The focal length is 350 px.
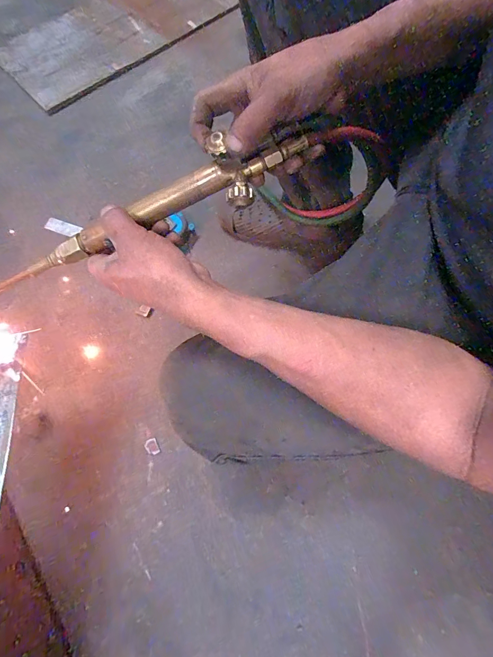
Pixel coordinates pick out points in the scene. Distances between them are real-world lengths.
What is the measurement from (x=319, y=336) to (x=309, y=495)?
0.38 metres

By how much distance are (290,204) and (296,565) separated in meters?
0.54

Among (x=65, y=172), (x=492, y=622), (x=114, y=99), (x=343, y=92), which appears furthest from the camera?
(x=114, y=99)

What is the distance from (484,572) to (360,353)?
49.1 centimetres

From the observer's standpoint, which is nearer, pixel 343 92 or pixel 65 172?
pixel 343 92

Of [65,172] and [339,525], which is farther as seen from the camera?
[65,172]

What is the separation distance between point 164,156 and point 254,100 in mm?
585

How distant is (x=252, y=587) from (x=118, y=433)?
0.954 feet

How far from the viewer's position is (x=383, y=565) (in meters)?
0.57

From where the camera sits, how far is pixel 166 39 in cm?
89.4

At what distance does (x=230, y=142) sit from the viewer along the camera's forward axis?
0.896ft

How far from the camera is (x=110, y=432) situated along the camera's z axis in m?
0.59

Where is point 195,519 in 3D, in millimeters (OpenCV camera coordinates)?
(-79, 274, 564)

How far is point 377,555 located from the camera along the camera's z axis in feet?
1.87

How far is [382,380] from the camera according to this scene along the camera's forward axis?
26.3cm

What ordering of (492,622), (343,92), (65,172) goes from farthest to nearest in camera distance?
(65,172), (492,622), (343,92)

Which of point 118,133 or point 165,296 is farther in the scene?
point 118,133

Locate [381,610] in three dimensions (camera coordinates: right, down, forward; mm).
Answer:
(185, 380, 560)

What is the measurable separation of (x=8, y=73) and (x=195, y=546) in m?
1.21

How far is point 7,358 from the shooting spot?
40.9cm

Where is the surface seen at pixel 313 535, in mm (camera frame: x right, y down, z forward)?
(95, 291, 565)

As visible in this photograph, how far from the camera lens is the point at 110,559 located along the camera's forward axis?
0.55 m

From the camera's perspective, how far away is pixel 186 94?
32.26 inches
